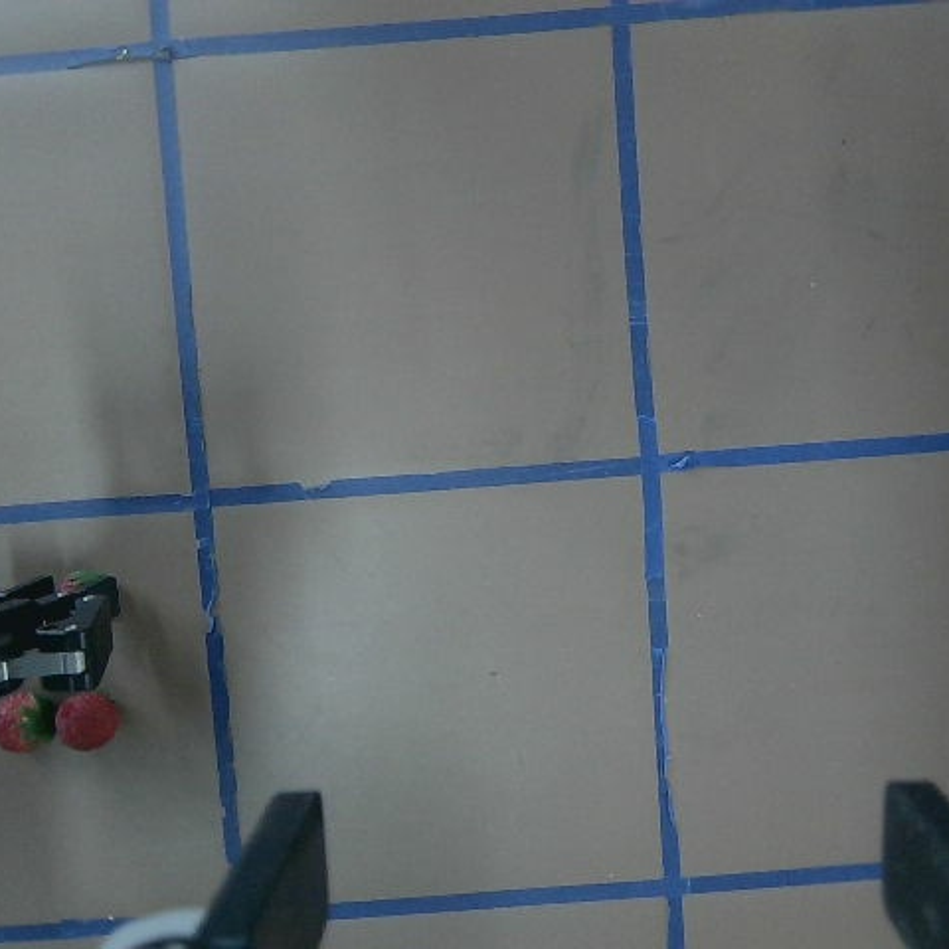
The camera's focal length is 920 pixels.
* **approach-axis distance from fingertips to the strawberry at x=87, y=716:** 30.8 cm
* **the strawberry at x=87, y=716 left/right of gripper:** Left
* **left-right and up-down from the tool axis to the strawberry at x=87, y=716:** Left by 24.6 cm, down by 10.0 cm
